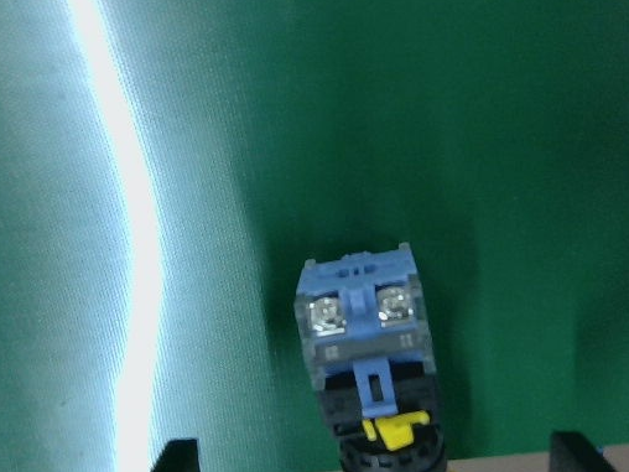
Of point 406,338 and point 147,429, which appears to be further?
point 147,429

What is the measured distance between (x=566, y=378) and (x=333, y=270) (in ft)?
0.25

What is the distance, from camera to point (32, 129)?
0.15 metres

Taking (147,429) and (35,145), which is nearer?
(35,145)

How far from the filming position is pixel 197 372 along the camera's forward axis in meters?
0.17

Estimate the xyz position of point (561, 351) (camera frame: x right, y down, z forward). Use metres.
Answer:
(0.070, 0.033, 0.161)

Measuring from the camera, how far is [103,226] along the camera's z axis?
15.8cm

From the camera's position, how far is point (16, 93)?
147mm

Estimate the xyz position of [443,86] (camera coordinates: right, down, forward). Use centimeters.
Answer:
(3.2, -3.7, 14.1)

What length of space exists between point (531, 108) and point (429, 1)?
0.118 feet

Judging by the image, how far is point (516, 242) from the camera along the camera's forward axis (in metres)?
0.15

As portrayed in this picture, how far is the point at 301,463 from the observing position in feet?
0.58

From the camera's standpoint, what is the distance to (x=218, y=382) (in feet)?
0.56

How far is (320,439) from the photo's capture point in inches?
6.89

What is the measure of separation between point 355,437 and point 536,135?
0.09m

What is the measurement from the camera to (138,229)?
15.7cm

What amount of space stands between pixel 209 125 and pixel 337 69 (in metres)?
0.04

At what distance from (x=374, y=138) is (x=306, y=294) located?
4.3 centimetres

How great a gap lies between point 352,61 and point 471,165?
40 mm

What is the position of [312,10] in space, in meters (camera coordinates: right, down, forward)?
(0.000, -0.053, 0.137)

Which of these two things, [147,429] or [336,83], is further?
[147,429]
